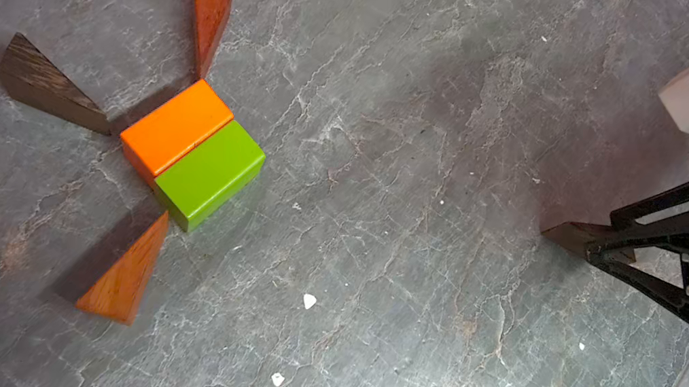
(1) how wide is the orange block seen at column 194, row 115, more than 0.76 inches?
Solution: Yes.
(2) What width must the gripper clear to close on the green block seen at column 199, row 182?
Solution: About 1.3 inches.
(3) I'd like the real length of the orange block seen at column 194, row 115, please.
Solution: About 2.5 inches.
